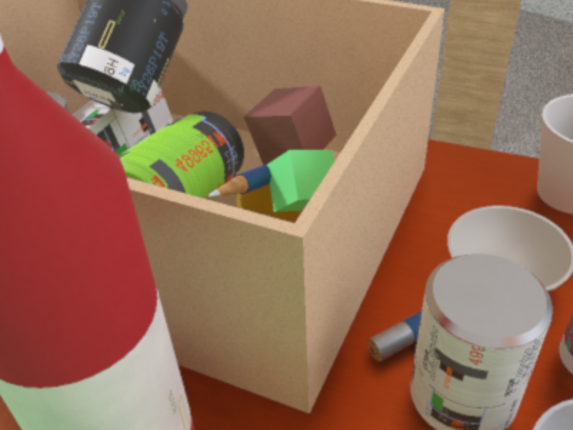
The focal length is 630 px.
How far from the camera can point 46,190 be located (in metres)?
0.236

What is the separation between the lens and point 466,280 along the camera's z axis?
1.248 feet

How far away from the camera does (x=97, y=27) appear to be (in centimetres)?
50.6

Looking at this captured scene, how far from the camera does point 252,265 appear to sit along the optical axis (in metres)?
0.361

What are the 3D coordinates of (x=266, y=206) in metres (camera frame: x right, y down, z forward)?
(-0.016, -0.007, 0.522)

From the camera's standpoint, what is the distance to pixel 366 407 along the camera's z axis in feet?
1.451

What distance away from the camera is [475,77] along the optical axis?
6.484ft

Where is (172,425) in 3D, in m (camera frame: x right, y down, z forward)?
(-0.064, 0.118, 0.358)

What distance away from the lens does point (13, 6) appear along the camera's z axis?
2.010ft

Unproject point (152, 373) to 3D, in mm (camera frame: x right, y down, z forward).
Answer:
(-68, 80, 321)

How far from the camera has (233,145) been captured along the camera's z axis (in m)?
0.515

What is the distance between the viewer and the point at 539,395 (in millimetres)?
443
